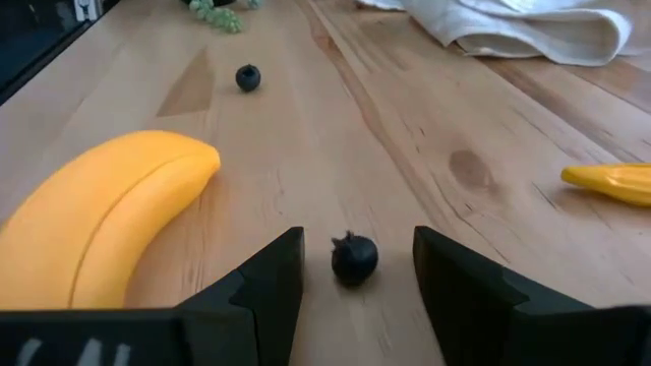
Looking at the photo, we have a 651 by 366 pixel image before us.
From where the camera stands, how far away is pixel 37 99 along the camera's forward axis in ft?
0.692

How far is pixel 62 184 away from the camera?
0.092 m

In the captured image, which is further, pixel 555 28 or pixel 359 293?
pixel 555 28

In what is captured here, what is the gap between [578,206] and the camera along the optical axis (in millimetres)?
123

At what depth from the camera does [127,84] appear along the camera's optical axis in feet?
0.727

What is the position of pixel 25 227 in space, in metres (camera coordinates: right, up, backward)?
(-0.076, -0.011, -0.081)

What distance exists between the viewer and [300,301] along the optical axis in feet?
0.317

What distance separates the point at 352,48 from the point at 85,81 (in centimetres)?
19.4

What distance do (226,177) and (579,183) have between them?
142 mm

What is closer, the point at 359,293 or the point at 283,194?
the point at 359,293

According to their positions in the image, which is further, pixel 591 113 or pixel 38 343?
pixel 591 113

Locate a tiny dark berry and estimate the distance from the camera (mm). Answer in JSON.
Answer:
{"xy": [355, 257], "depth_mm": 98}

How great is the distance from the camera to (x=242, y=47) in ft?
0.877

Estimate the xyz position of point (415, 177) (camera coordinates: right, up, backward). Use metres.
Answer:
(0.035, 0.002, -0.139)

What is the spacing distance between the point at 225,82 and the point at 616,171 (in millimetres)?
210

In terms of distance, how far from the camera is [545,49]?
0.216 m

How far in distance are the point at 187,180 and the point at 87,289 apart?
0.155 ft

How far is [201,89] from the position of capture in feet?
0.689
